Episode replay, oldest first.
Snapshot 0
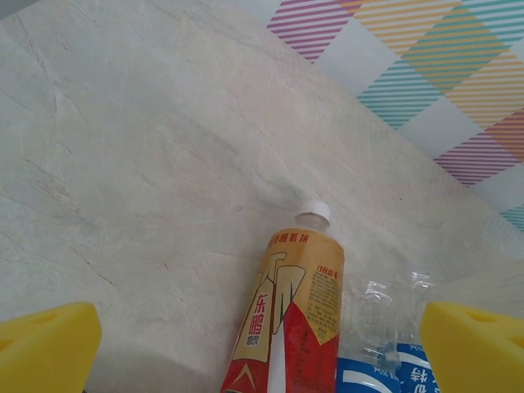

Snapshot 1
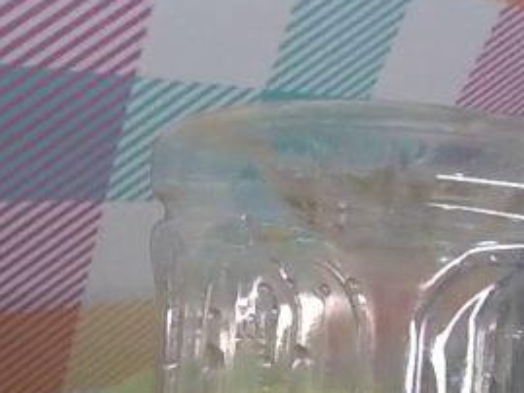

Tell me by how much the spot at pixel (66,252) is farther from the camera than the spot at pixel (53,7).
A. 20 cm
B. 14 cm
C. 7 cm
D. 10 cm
D
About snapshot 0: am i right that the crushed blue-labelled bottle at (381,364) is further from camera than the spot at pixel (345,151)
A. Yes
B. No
B
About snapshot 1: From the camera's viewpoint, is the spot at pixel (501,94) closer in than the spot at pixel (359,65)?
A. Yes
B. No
B
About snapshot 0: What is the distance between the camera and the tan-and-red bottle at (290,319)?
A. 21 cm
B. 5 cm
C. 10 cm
A
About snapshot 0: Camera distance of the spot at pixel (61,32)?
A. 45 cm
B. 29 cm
B
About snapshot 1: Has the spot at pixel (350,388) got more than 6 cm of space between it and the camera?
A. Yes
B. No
A
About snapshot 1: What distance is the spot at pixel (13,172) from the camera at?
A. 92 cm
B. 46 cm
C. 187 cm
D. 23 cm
B
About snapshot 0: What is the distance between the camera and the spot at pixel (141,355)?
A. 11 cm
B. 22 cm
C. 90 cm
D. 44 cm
B
